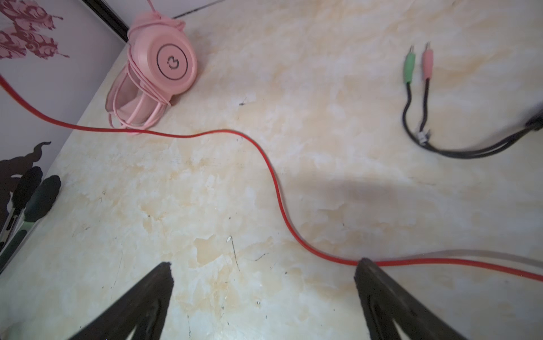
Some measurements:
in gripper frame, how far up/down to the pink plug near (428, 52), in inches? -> Up 4in.
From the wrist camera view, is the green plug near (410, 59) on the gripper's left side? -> No.
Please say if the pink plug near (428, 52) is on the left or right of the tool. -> Right.
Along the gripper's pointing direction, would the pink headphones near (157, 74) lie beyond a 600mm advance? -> No.
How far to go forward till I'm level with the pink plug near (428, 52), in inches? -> 6in.
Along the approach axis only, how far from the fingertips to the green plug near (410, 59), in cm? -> 17cm.
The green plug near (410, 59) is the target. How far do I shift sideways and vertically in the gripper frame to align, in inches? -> Right 6in, up 3in.
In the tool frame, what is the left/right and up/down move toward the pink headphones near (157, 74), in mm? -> Left 169mm, up 65mm.
